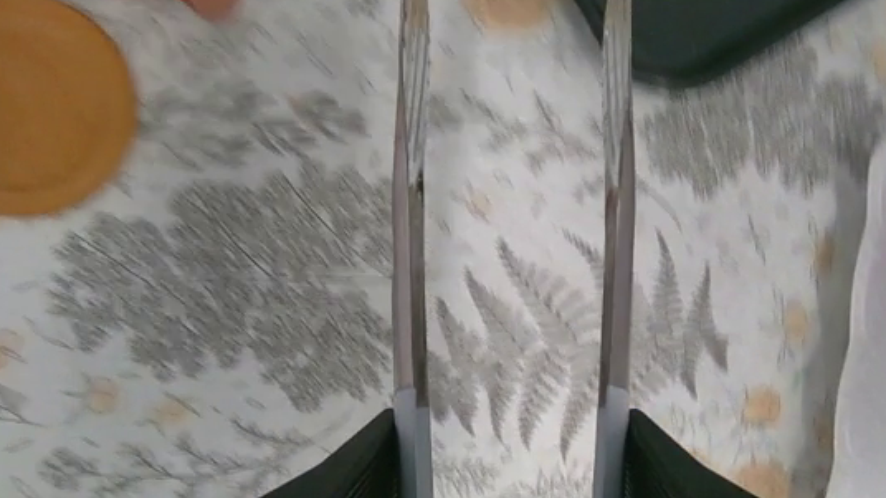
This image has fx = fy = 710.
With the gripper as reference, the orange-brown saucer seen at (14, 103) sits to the left.
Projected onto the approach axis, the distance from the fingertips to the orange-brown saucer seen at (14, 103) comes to 7 inches.
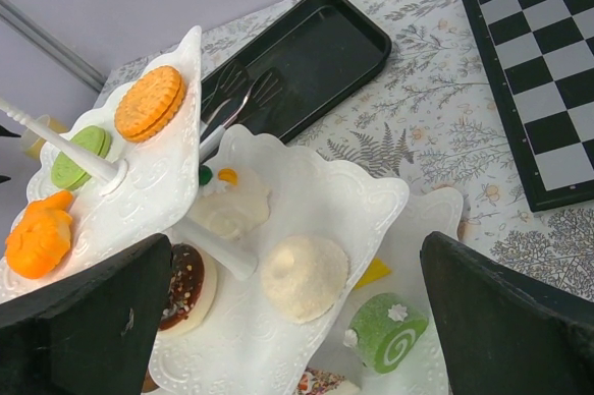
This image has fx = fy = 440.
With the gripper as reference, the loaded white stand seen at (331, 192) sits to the right.
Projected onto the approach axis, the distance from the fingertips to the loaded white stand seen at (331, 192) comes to 4 inches.
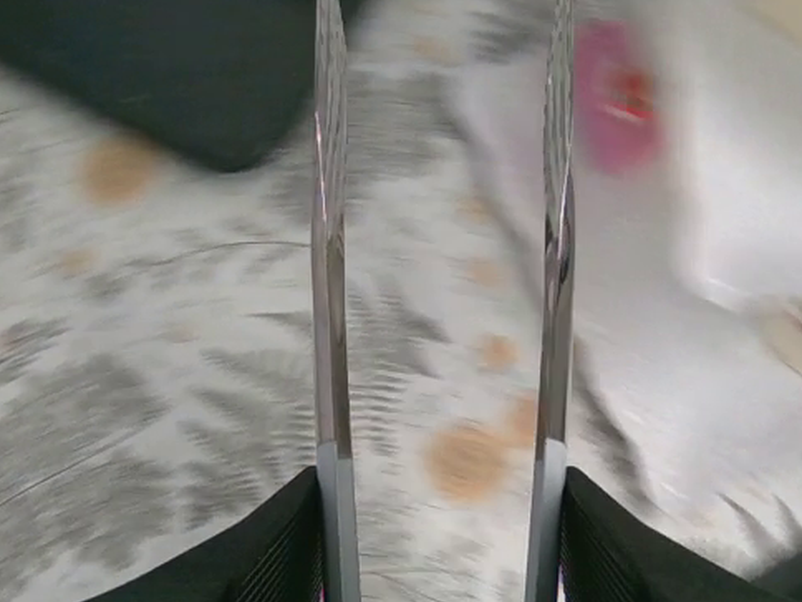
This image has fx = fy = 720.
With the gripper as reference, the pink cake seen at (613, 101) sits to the right.
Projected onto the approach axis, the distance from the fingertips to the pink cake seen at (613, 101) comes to 9 inches.
